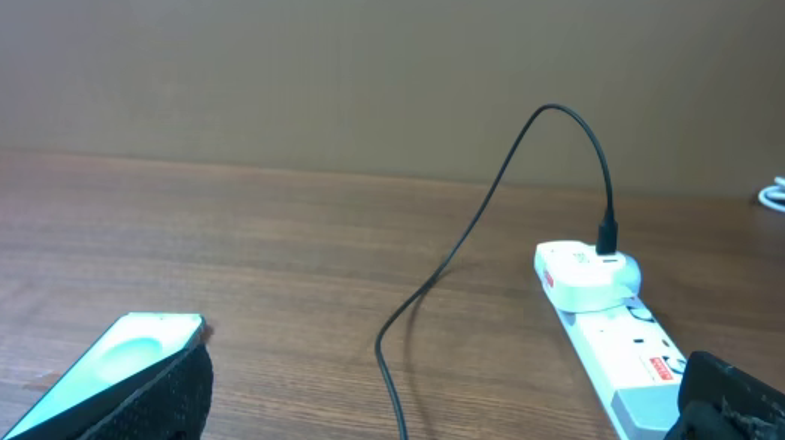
1. How long is a straight line from the fingertips to the phone at column 145, row 337? Reply in plain English.
The distance separating the phone at column 145, row 337 from the fingertips is 13.6 inches.
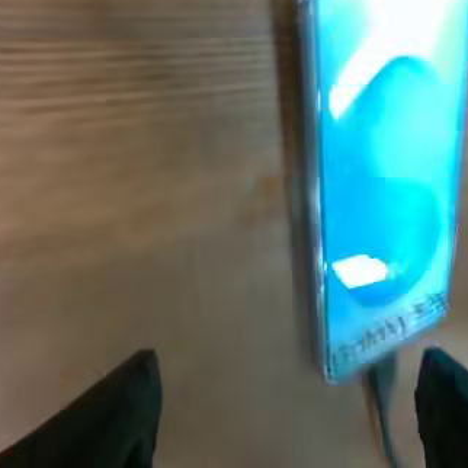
2. How long is a straight line from the fingertips to the phone at column 387, row 12? Reply in plain English.
The distance separating the phone at column 387, row 12 from the fingertips is 4.0 inches.
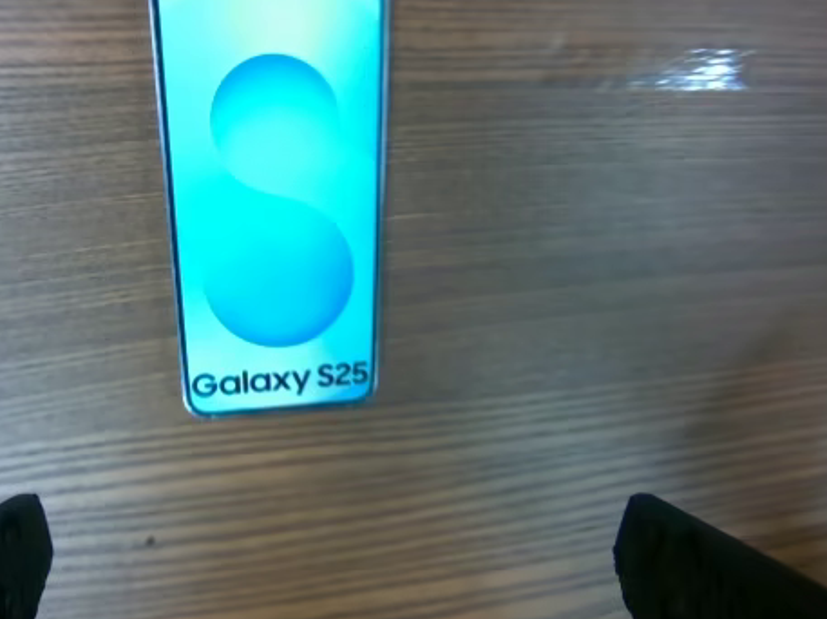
3. How long is a straight line from the fingertips to the phone at column 270, row 55? Reply in plain English.
The distance separating the phone at column 270, row 55 from the fingertips is 5.4 inches.
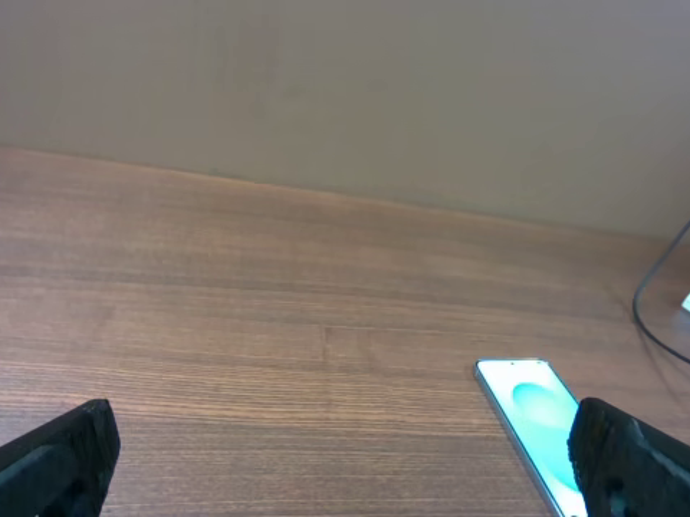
4. How long is a straight line from the fingertips to the phone at column 526, row 392? Reply in plain English.
The distance separating the phone at column 526, row 392 from the fingertips is 12.0 inches.
